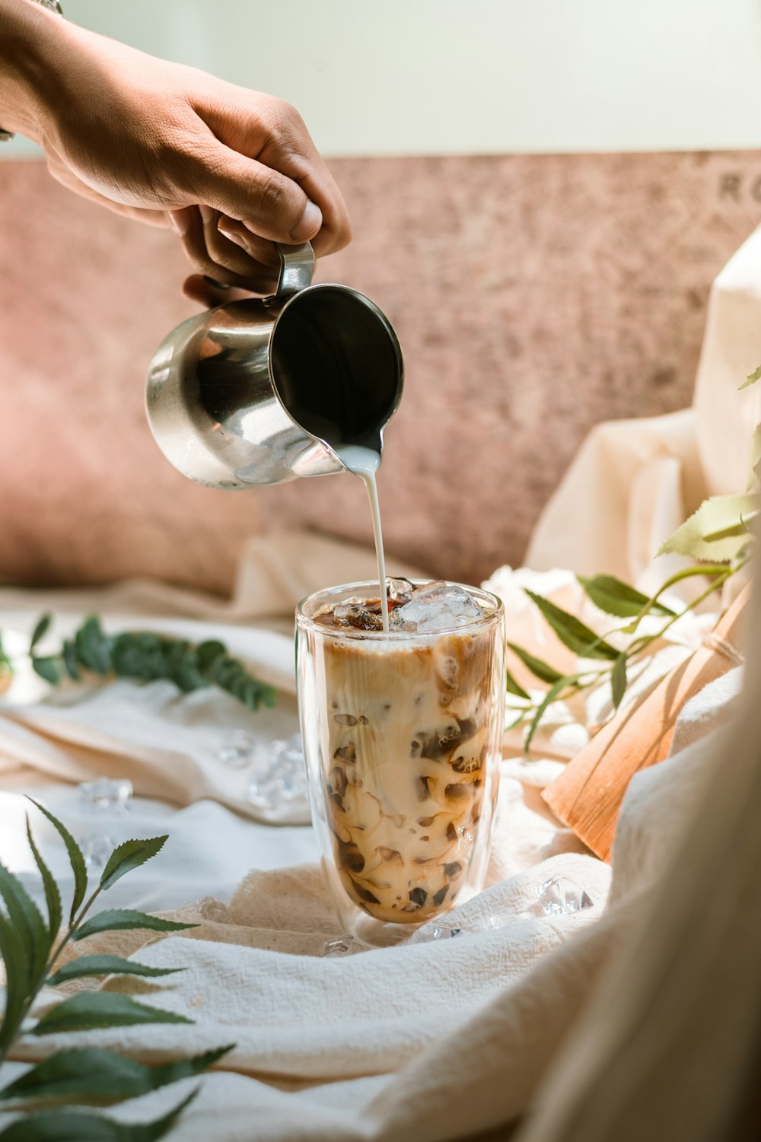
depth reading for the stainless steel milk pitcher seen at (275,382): 53.2 cm
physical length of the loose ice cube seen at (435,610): 3.0 cm
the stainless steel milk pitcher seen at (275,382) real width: 6.9 cm
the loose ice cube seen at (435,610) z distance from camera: 54.6 cm
